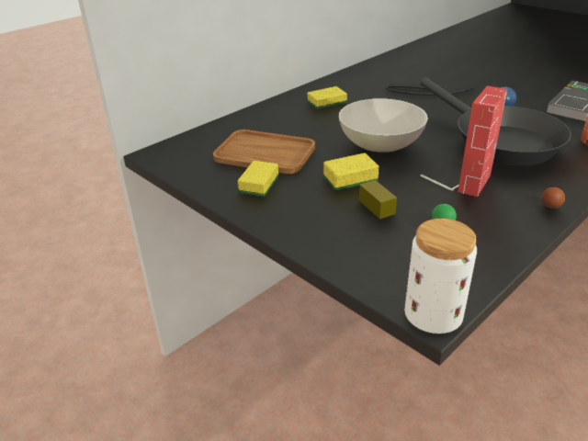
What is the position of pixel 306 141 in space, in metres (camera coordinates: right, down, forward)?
(0.029, -0.185, 1.293)

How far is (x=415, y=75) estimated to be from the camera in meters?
1.64

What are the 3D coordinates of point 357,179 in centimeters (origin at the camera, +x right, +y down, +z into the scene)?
(13.0, -8.3, 112.9)

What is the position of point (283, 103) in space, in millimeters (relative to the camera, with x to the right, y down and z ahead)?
(-29, -316, 1499)

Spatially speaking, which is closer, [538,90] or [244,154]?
[244,154]

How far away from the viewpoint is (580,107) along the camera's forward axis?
4.494 feet

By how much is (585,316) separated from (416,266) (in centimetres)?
125.5

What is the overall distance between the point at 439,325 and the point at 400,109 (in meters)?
0.68

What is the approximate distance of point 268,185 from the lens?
112.5 centimetres

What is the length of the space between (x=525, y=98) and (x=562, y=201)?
0.55 metres

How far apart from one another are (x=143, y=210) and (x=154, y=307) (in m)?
0.31

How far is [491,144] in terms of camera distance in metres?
1.07

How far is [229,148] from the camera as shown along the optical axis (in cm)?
128.4

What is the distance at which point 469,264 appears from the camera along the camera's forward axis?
730 mm

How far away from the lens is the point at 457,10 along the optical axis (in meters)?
2.04

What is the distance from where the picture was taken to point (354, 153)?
1.25 metres

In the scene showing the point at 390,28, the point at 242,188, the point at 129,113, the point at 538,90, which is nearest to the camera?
the point at 242,188

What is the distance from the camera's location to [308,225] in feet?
3.37

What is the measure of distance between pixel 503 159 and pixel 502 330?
2.361 ft

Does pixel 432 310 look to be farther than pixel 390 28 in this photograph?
No

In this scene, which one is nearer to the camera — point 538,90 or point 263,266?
point 538,90

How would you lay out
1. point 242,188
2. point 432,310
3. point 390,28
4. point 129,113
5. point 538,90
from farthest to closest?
point 390,28 → point 538,90 → point 129,113 → point 242,188 → point 432,310

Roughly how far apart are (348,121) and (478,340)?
2.661 feet
